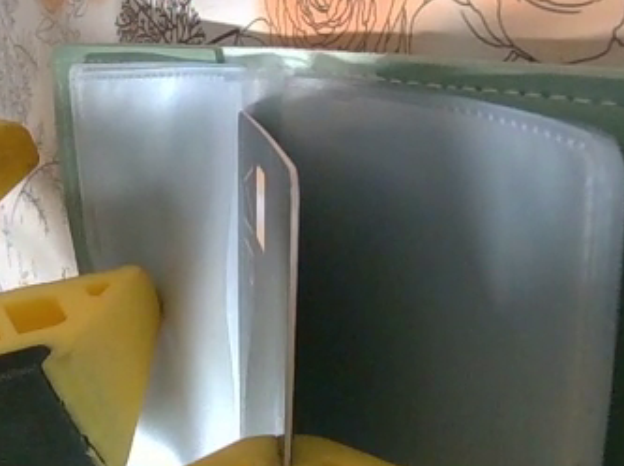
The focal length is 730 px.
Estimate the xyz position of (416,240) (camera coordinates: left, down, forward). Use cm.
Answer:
(-1.3, 0.1, 9.6)

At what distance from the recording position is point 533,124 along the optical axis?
7.7 centimetres

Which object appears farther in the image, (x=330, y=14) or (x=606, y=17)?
(x=330, y=14)

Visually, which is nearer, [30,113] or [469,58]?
[469,58]

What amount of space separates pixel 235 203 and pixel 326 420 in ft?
0.140

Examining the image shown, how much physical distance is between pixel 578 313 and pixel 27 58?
22.8 cm

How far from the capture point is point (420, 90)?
0.304 ft

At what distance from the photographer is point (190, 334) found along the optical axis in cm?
15.2

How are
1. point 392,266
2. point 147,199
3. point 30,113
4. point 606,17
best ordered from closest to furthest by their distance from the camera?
point 606,17 < point 392,266 < point 147,199 < point 30,113

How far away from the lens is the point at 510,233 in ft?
0.268

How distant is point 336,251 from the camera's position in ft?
0.364

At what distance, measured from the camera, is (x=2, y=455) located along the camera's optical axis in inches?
4.93

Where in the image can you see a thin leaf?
(267, 289)

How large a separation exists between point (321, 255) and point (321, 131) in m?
0.019

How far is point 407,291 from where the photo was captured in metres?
0.098

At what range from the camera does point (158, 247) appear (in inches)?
6.23

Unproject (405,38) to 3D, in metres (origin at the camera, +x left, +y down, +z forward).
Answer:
(-0.013, -0.027, 0.099)

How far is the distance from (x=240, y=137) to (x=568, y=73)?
0.063 m
